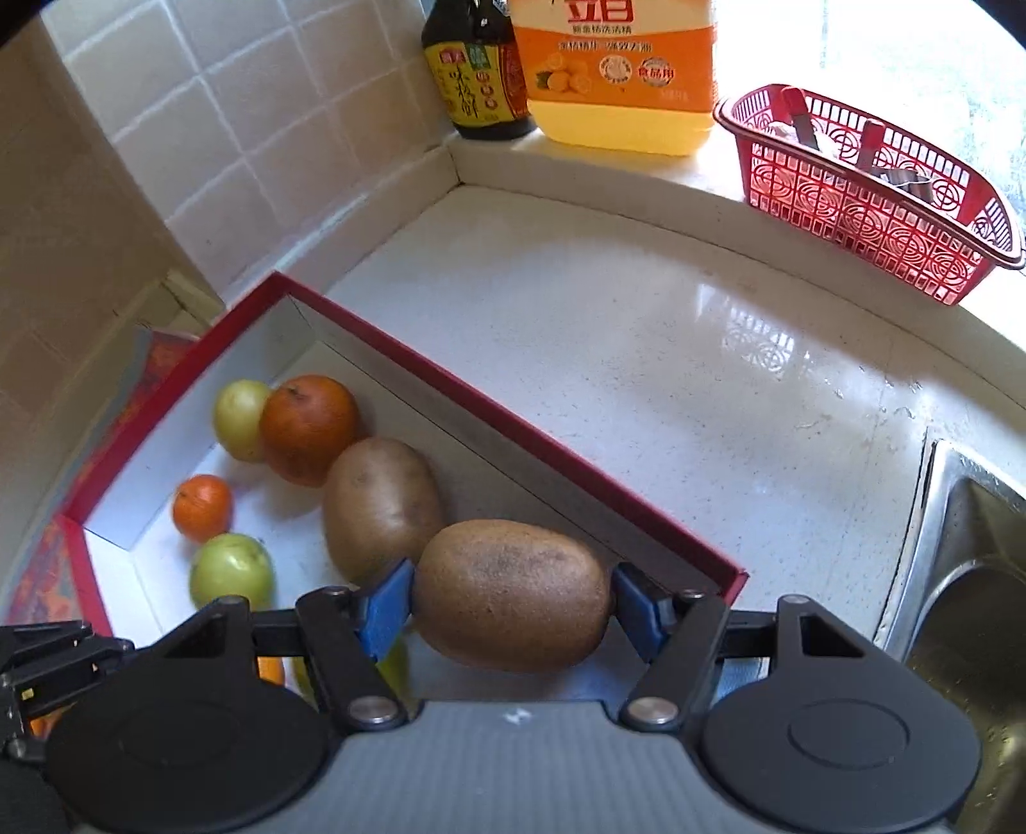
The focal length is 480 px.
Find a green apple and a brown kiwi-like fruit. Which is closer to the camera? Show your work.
Green apple: at (233, 562), depth ~ 19.4 cm
Brown kiwi-like fruit: at (504, 595), depth ~ 11.8 cm
Comparison: 11.8 < 19.4
Closer: brown kiwi-like fruit
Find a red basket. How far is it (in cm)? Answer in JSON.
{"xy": [853, 210], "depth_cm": 19.1}
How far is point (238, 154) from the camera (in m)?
0.24
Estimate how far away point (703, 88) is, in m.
0.23
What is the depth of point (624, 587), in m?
0.12
